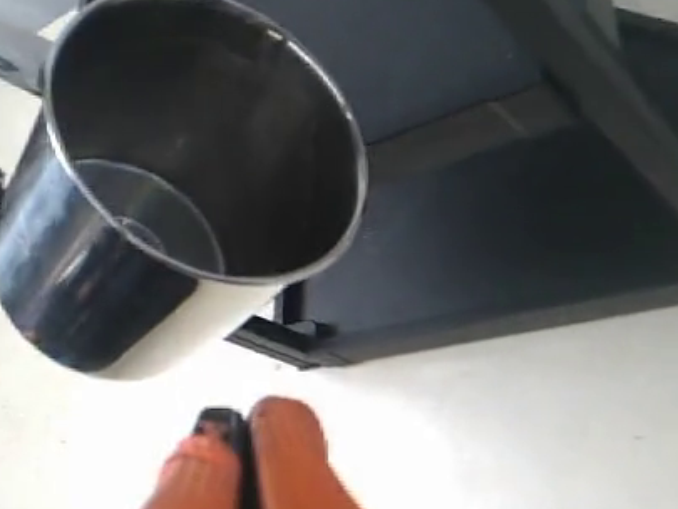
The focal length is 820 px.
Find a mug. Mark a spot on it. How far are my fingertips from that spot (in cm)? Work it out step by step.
Where the fingertips would meet: pixel (250, 464), depth: about 12.0 cm
Mug: pixel (186, 183), depth: about 24.7 cm
Ahead = object depth - fingertip depth = 24.7 - 12.0 = 12.7 cm
Right of the fingertips: about -2.0 cm
Down from the fingertips: about -5.0 cm
Distance = sqrt(ahead^2 + right^2 + down^2) = sqrt(12.7^2 + (-2.0)^2 + (-5.0)^2) = 13.8 cm
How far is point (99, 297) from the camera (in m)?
0.187
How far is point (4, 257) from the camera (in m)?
0.208
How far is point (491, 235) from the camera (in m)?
0.401
